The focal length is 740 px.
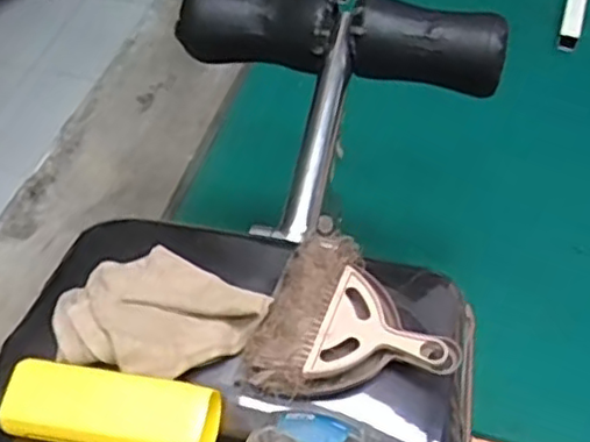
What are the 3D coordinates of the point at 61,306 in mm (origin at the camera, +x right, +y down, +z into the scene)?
(-228, 84, 744)

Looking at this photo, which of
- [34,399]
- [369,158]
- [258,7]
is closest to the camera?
[34,399]

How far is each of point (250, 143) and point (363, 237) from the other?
1.162 feet

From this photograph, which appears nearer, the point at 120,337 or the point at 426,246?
the point at 120,337

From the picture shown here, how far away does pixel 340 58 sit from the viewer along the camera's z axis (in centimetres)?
107.4

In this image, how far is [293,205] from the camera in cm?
100.8

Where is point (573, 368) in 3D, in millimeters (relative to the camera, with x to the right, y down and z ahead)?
(695, 369, 1805)

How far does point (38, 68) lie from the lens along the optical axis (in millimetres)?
2289

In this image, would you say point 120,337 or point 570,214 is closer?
point 120,337

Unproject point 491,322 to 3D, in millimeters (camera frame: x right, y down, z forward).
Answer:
(479, 248, 1769)

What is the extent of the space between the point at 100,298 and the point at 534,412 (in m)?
1.351

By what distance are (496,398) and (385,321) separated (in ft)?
4.035

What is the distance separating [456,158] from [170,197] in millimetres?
632

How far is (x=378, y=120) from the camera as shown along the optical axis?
1.479 meters

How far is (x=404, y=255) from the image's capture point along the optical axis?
1.718 m

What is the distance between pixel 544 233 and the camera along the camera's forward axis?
1.734 metres

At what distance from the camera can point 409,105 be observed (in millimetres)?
1469

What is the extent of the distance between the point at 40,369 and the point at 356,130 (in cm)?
94.2

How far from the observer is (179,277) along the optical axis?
752 millimetres

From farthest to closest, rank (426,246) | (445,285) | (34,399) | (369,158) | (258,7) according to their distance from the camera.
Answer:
1. (426,246)
2. (369,158)
3. (258,7)
4. (445,285)
5. (34,399)

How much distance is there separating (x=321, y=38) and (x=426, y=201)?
0.664 m

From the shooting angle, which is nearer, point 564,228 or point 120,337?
point 120,337

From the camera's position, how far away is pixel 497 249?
5.725 ft
